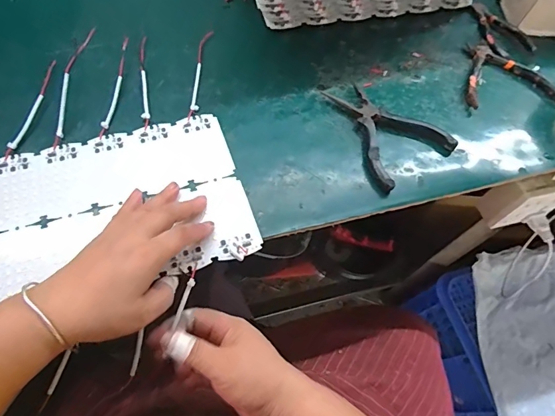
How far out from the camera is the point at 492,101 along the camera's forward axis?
533mm

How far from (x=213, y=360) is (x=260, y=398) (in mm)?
48

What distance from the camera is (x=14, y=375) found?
28.8 cm

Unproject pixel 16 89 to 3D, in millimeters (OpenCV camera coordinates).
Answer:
(-317, -144, 467)

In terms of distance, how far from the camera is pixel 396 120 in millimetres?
481

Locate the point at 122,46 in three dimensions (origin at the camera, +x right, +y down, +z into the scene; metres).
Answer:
(-0.194, -0.202, 0.493)

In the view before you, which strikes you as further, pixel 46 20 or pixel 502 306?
pixel 502 306

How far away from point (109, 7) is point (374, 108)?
0.386 meters

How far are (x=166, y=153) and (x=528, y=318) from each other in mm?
763

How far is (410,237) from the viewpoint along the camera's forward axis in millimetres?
982

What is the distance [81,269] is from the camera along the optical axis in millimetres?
311

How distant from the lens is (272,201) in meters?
0.424

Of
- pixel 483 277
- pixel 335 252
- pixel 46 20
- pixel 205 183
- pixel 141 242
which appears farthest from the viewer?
pixel 335 252

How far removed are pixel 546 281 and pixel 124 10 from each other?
2.984 feet

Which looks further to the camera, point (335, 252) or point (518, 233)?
point (335, 252)

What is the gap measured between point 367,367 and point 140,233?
0.325 meters

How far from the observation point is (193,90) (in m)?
0.482

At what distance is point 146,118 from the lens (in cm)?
45.5

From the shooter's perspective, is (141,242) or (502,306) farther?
(502,306)

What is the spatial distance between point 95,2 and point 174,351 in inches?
19.39

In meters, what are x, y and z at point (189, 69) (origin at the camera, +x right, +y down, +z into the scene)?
(-0.110, -0.172, 0.497)

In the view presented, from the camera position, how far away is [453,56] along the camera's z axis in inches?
21.77

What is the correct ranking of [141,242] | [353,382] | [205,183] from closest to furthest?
[141,242] → [205,183] → [353,382]
